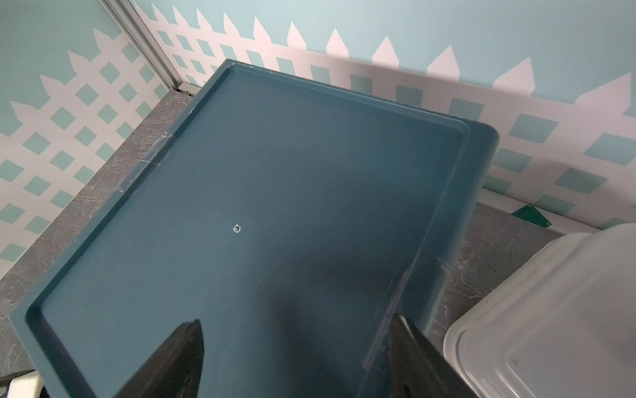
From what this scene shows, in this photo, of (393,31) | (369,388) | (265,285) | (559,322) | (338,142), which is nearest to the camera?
(369,388)

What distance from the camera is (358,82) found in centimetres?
36.6

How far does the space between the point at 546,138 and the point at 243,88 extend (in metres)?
0.296

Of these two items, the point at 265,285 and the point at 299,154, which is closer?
the point at 265,285

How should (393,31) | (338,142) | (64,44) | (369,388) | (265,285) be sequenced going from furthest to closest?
1. (64,44)
2. (393,31)
3. (338,142)
4. (265,285)
5. (369,388)

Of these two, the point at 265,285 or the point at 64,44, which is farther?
the point at 64,44

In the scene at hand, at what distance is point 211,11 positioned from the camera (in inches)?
15.34

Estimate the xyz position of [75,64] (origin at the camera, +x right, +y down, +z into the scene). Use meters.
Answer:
(-0.444, -0.230, 0.452)

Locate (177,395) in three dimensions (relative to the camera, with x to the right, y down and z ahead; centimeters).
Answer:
(-3.6, 4.7, 6.9)

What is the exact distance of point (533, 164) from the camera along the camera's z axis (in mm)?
323

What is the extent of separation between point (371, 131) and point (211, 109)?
0.112 metres

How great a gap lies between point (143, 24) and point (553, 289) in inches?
27.19

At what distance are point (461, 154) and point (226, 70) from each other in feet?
0.537

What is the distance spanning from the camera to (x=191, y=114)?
0.605 ft

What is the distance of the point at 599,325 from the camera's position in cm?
17.9

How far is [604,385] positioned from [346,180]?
17.2cm

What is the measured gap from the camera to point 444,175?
0.449 feet

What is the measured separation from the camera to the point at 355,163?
0.486 ft

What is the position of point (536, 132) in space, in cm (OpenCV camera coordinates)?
(21.4, -6.2, 29.4)

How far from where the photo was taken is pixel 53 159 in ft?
1.561

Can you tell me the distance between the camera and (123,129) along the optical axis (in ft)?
1.852

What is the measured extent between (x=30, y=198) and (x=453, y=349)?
2.282 feet

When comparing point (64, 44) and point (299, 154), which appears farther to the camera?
point (64, 44)
